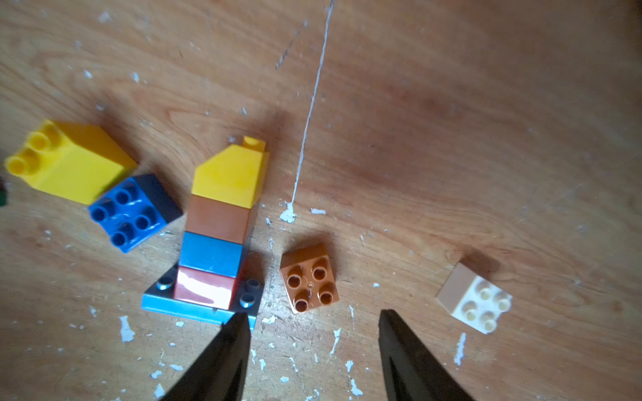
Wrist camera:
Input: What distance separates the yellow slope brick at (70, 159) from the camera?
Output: Approximately 11.8 cm.
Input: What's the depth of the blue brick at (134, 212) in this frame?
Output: That's 13.2 cm.
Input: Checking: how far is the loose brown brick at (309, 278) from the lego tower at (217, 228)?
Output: My estimate is 6.3 cm.
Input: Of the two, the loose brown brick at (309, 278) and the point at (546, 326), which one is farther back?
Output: I think the point at (546, 326).
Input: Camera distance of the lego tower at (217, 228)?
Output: About 12.3 cm.
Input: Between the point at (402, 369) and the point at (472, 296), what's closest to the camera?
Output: Pretty sure it's the point at (402, 369).
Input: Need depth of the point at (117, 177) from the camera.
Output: 13.5 cm or so.
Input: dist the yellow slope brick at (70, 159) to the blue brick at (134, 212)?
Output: Roughly 3.8 cm.
